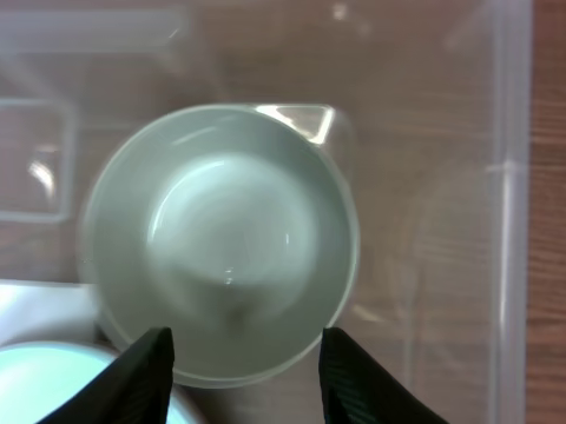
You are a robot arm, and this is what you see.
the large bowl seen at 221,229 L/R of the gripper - Left
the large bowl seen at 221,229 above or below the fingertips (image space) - Above
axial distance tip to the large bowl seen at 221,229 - 12.8 centimeters
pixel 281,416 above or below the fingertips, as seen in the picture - Below
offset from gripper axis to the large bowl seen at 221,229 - 1.2 centimeters to the left / 3.2 centimeters down
